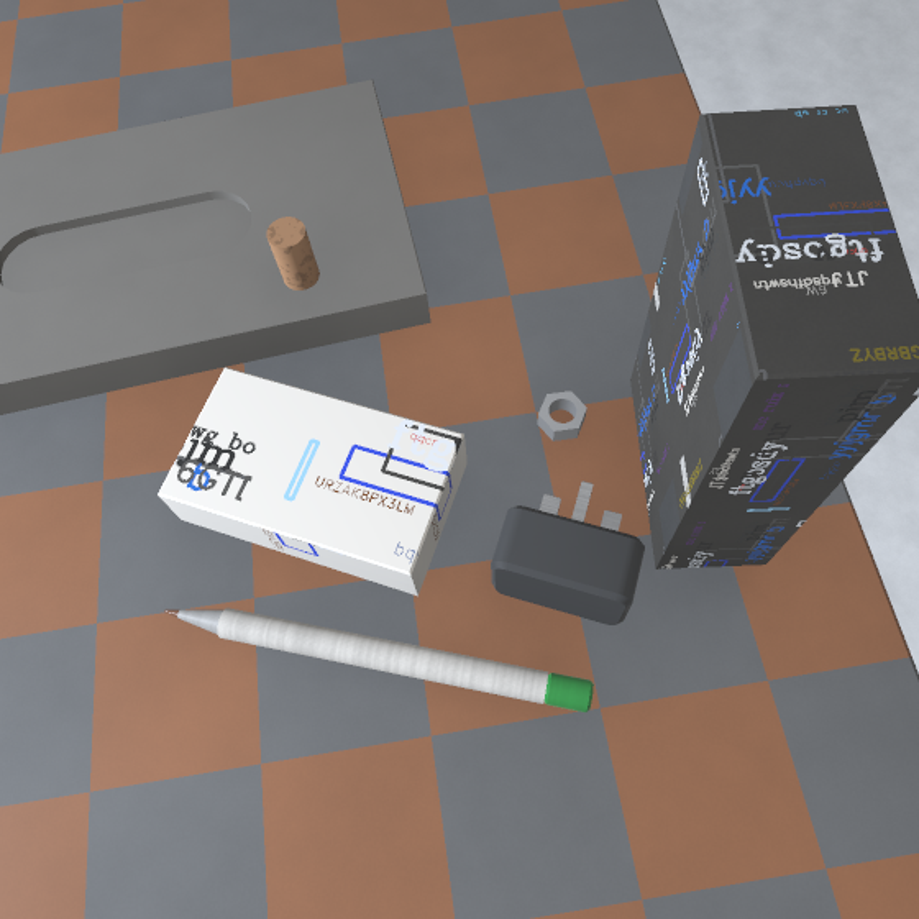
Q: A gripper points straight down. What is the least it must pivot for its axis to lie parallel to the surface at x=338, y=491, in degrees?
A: 90°
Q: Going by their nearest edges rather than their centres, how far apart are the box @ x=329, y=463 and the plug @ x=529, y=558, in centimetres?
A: 2.3 centimeters
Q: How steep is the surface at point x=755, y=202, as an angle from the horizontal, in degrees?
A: 0°
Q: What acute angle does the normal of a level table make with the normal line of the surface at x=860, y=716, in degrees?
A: 0°
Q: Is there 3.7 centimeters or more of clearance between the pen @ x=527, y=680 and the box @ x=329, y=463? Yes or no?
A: No
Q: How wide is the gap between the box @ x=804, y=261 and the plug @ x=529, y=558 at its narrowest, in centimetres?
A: 0.8 centimeters
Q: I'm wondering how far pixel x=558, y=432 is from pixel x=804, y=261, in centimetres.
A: 13.3 centimeters
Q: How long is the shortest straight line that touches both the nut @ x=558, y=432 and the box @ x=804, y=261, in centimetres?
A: 1.9 centimeters
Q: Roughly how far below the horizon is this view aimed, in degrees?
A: 64°
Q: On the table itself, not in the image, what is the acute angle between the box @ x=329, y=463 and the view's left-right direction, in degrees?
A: 19°
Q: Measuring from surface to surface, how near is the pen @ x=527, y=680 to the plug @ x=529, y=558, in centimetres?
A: 2.0 centimeters
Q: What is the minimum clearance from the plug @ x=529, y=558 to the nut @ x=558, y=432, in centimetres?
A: 2.5 centimeters
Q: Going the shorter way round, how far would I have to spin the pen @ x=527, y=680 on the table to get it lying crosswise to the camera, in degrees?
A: 12°
